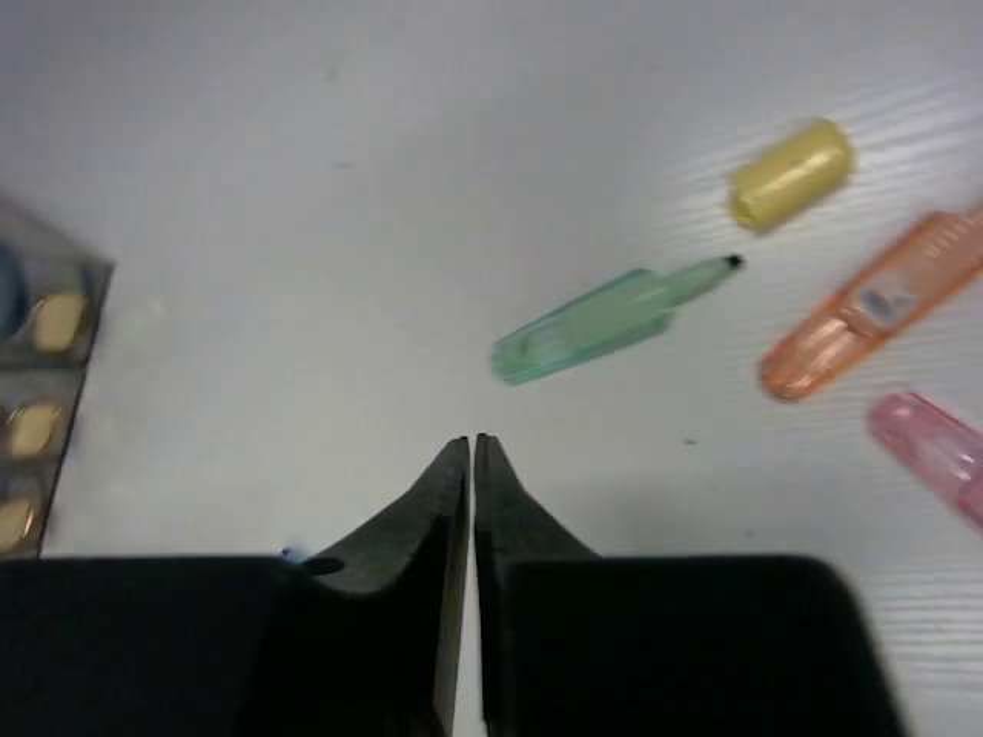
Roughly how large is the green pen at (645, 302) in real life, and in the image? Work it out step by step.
Physical span ≈ 12.1 cm
Edges: (491, 360), (741, 266)
Span in the image = sqrt((741 - 491)^2 + (360 - 266)^2) = 267 px
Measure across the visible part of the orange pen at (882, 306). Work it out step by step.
Physical span ≈ 2.6 cm
Edges: (856, 273), (901, 330)
Span in the image = sqrt((901 - 856)^2 + (330 - 273)^2) = 73 px
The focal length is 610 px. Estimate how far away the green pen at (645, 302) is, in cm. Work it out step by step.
Distance = focal length * physical span / span in the image = 610 * 12.1 / 267 = 27.6 cm
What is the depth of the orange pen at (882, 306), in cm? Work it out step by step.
Distance = focal length * physical span / span in the image = 610 * 2.6 / 73 = 21.7 cm
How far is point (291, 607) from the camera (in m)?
0.033
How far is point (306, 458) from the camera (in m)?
0.354
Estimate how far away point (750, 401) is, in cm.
24.9
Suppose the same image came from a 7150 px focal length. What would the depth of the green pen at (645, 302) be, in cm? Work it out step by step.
Distance = focal length * physical span / span in the image = 7150 * 12.1 / 267 = 324.0 cm
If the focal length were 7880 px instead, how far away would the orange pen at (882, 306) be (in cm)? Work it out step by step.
Distance = focal length * physical span / span in the image = 7880 * 2.6 / 73 = 280.7 cm
